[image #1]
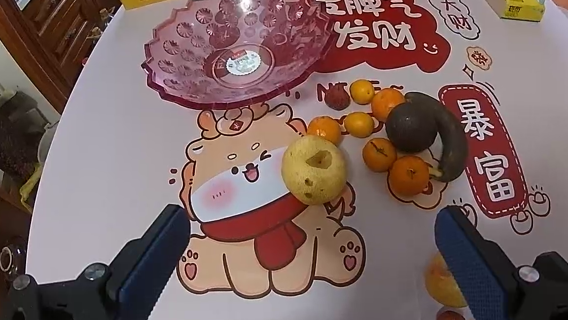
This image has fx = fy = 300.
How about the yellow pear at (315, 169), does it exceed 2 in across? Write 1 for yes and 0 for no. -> 1
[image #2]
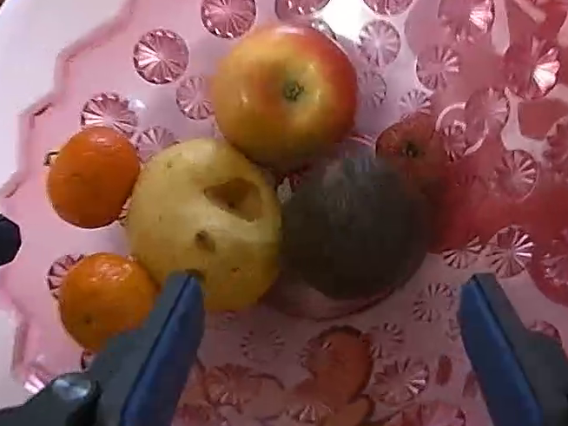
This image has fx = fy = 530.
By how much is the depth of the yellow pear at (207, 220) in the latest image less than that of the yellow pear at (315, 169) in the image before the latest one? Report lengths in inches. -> 4.1
